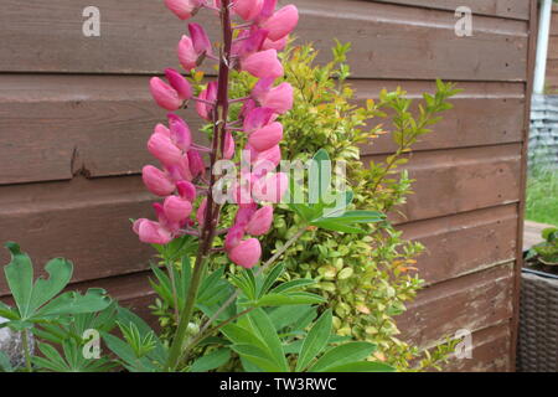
Question: Between the palmate lupin leaf near (330, 209) and the pink flower bud near (263, 65), what's the distance?
Answer: around 9.0 centimetres

Question: Between the small green leaf near (20, 278) and point (251, 108), what's the distance?
Answer: around 13.5 centimetres

Question: Between point (88, 263) and point (81, 223), what's the distance?
Answer: around 2.5 centimetres

